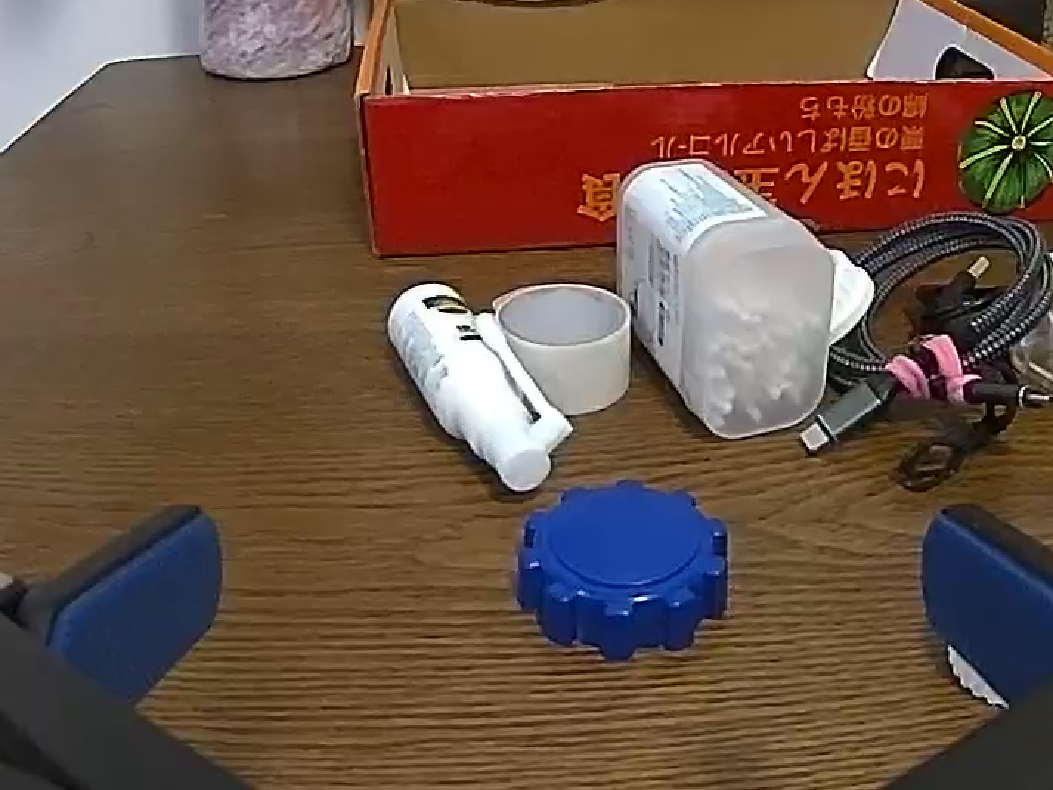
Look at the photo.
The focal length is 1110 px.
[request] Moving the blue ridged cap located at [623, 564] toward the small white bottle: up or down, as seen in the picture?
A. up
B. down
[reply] A.
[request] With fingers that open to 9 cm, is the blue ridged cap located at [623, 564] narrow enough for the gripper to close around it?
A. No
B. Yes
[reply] B.
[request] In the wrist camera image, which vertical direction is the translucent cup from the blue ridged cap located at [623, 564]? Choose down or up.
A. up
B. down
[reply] A.
